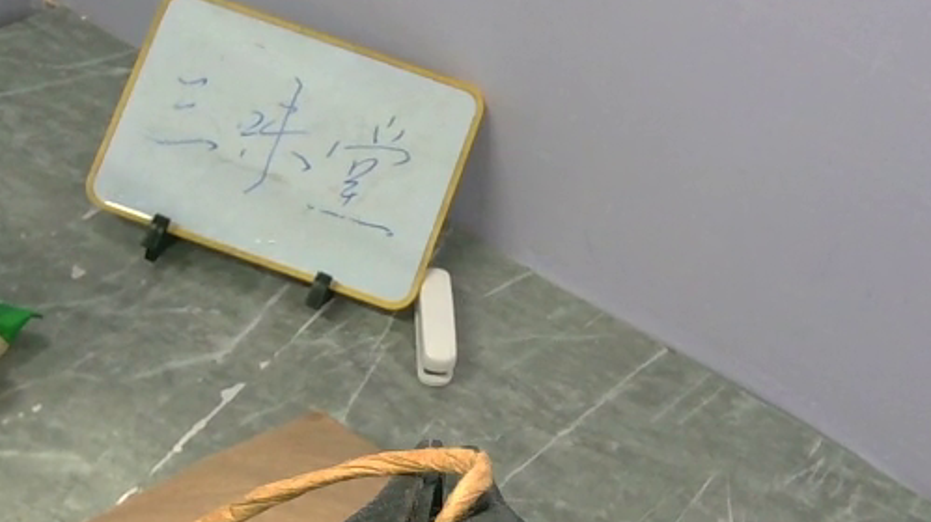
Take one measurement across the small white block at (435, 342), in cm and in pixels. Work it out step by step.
True size ≈ 10.2 cm
Endpoints: (431, 269), (438, 384)
Apparent size = √((438 − 431)² + (384 − 269)²) = 115 px
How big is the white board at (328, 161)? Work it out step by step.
True size ≈ 29.6 cm
Endpoints: (126, 90), (447, 204)
Apparent size = √((447 − 126)² + (204 − 90)²) = 341 px
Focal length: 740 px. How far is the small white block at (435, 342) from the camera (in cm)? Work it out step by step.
Distance from the camera = focal length × true size / apparent size = 740 × 10.2 / 115 = 65.6 cm
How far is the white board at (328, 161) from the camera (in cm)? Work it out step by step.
Distance from the camera = focal length × true size / apparent size = 740 × 29.6 / 341 = 64.2 cm
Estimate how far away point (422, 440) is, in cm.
58.2
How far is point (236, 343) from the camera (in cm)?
60.0
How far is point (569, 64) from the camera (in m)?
0.583
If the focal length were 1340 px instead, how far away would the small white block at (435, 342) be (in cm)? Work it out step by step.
Distance from the camera = focal length × true size / apparent size = 1340 × 10.2 / 115 = 118.9 cm
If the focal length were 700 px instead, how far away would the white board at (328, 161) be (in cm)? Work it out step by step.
Distance from the camera = focal length × true size / apparent size = 700 × 29.6 / 341 = 60.8 cm
